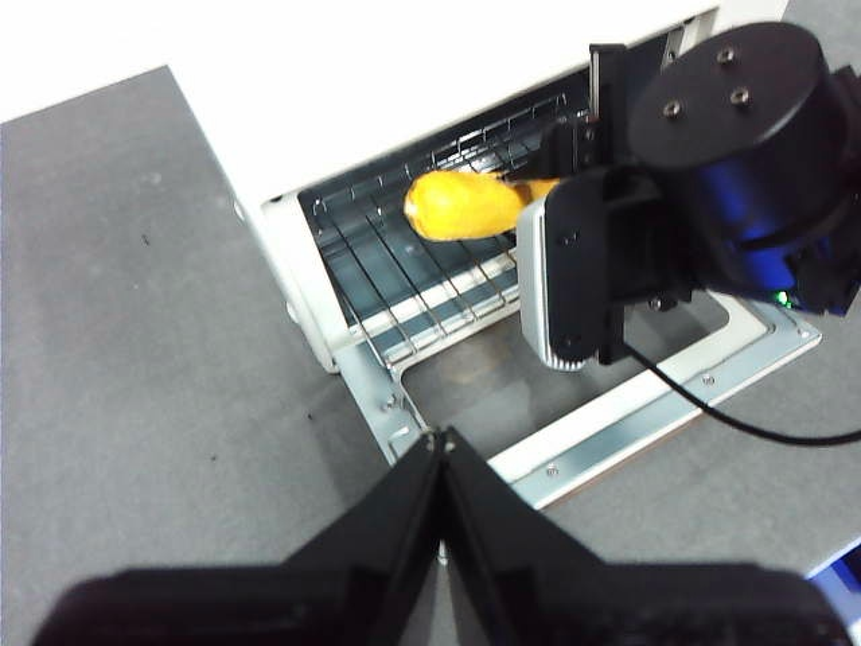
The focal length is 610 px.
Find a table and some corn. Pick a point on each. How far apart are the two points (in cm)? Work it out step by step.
Table: pixel (163, 338), depth ≈ 50.4 cm
Corn: pixel (464, 205), depth ≈ 31.3 cm
Offset across the image ≈ 25.1 cm
Depth offset = 50.4 - 31.3 = 19.1 cm
Distance = √(offset across the image² + depth offset²) = √(25.1² + 19.1²) = 31.5 cm
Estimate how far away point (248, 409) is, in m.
0.461
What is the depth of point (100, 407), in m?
0.474
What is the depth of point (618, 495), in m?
0.400
